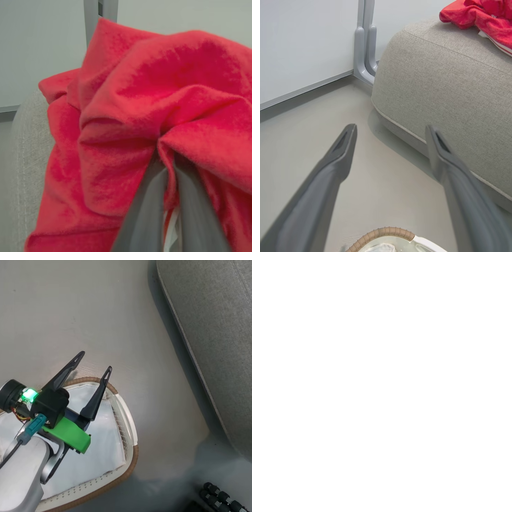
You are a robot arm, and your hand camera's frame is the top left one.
What distance is there between the surface at (31, 185) and the surface at (248, 39)? Use inches. Reply in plain English. -> My estimate is 31.7 inches.
camera to the surface at (58, 135) distance pls
Use inches. Reply in plain English. -> The surface at (58, 135) sits about 5.5 inches away.
I want to know how far the surface at (248, 39) is from the camera. Use inches. Reply in plain English. -> About 23.2 inches.
Checking: how far is the surface at (43, 27) from my camera right now? Use inches. Reply in plain English. -> Maybe 17.5 inches.
From this vantage point, how far off is the surface at (31, 185)? Use inches. Reply in plain English. -> Approximately 6.9 inches.
Guess how far the surface at (21, 207) is from the lens. Use inches. Reply in plain English. -> It's 6.7 inches away.
Who's farther from the camera here, the surface at (82, 33) or the surface at (31, 162)? Reply in plain English. -> The surface at (82, 33), by depth.
Distance between the surface at (21, 207) and the surface at (82, 33) please
Use inches. Reply in plain English. -> My estimate is 17.2 inches.
